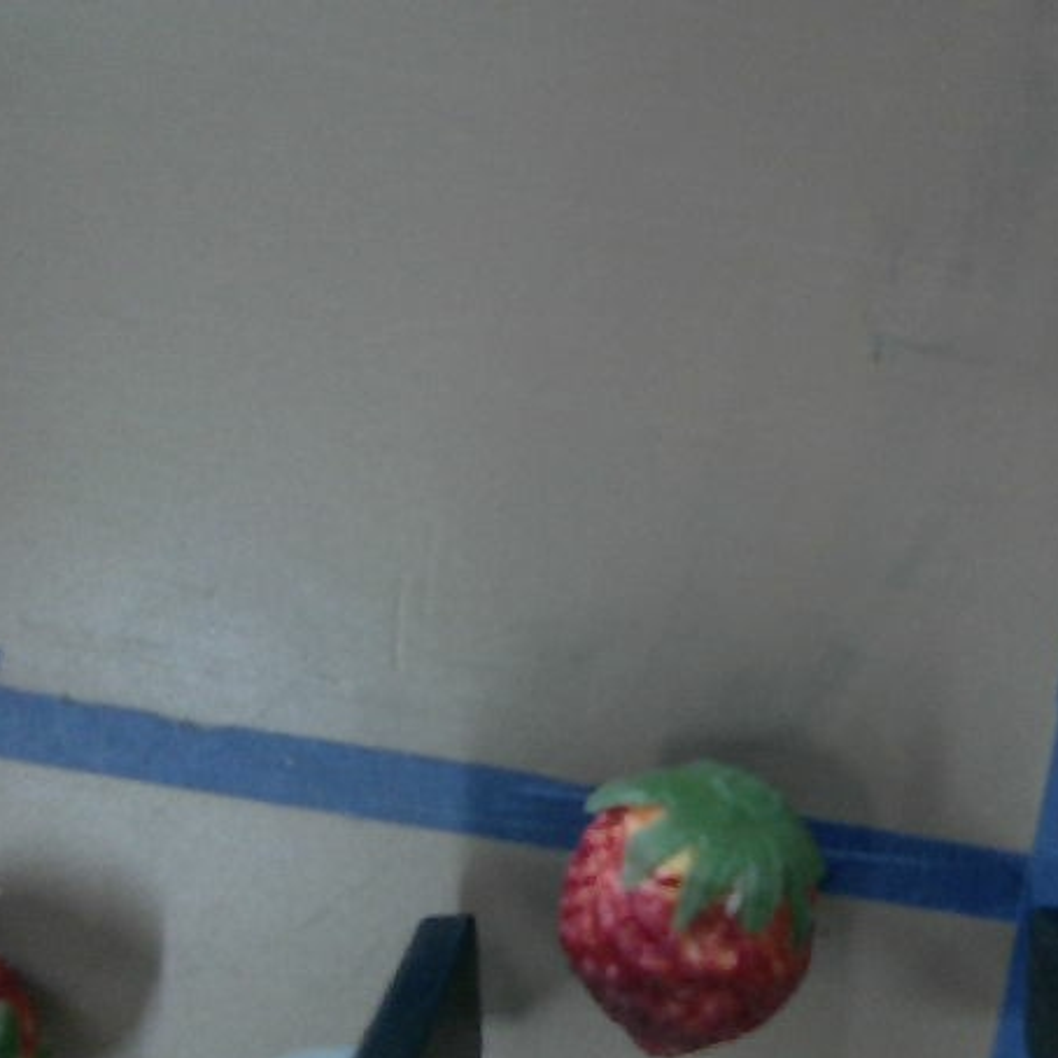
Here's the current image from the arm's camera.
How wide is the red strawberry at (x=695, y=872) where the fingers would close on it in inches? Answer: Approximately 1.1 inches
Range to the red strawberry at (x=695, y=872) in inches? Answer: Approximately 4.8 inches
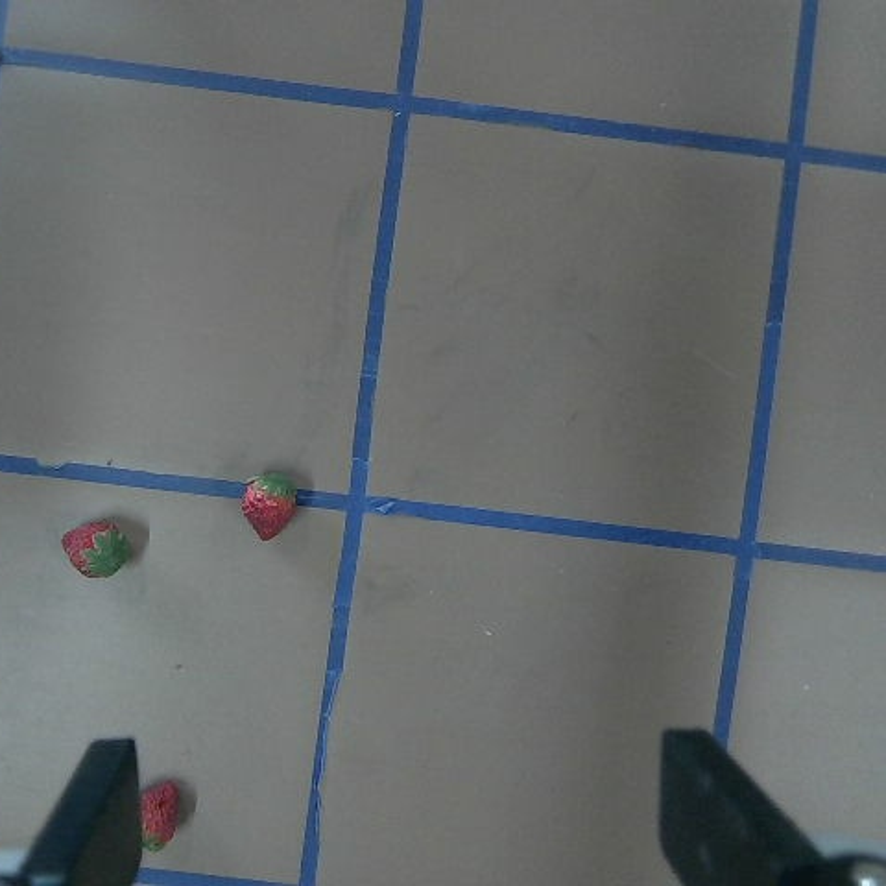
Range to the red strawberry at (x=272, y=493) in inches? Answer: Approximately 19.0 inches
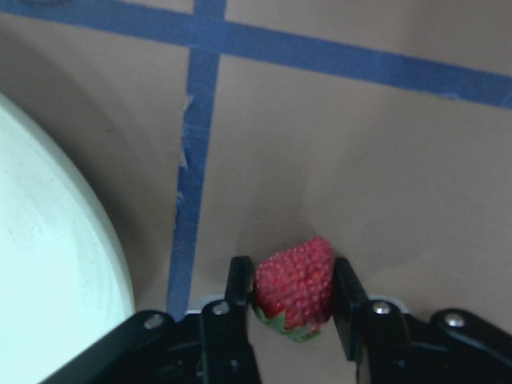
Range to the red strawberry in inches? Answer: Approximately 5.2 inches
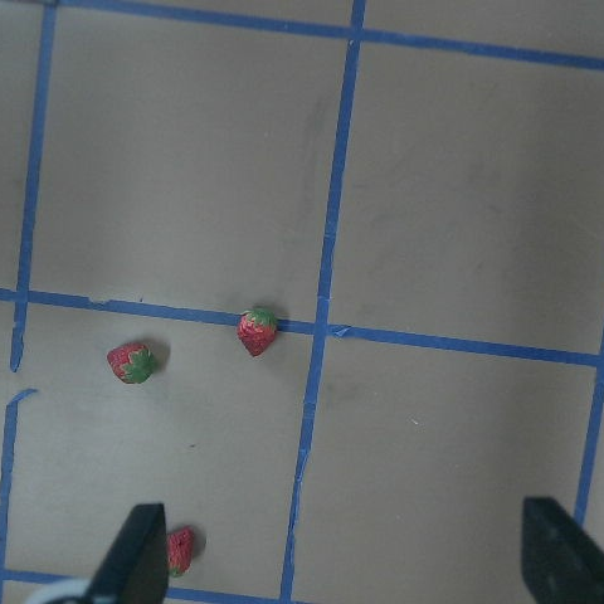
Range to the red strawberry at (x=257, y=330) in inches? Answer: Approximately 17.6 inches
